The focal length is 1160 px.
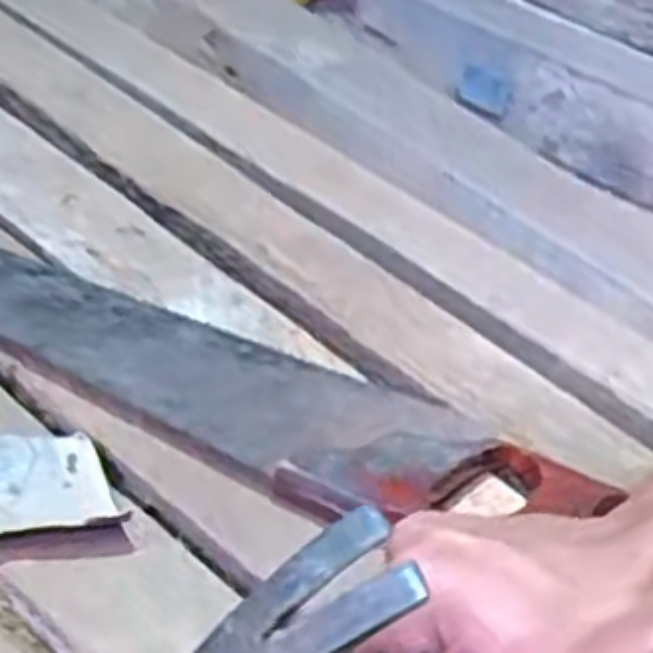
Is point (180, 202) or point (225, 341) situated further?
point (180, 202)

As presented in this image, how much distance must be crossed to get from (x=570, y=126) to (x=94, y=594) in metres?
0.799

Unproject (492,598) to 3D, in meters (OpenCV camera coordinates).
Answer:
(0.045, 0.074, 0.315)

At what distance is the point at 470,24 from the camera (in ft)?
4.184

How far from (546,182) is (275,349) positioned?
0.498m

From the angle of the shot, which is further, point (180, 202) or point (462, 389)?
point (180, 202)

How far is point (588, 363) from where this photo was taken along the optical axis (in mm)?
721

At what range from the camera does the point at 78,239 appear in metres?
0.694

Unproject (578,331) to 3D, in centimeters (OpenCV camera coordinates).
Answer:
(16.1, 0.4, 75.6)

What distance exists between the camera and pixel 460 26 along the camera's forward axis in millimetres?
1271

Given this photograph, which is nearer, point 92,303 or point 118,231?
point 92,303

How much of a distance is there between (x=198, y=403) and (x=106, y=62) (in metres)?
0.451

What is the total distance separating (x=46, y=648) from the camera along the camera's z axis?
47.4 cm

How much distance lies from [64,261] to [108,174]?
11.9 centimetres

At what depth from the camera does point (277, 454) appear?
1.834 ft

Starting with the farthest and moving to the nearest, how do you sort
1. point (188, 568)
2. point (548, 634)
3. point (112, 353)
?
point (112, 353)
point (188, 568)
point (548, 634)

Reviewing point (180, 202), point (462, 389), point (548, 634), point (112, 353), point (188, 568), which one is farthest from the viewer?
point (180, 202)

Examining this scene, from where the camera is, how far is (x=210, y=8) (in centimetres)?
119.7

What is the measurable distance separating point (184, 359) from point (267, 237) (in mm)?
166

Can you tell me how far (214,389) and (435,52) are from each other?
0.743 metres

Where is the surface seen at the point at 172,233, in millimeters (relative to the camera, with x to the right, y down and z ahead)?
(-97, -58, 735)

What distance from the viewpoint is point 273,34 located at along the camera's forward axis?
45.35 inches

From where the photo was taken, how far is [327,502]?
1.748ft
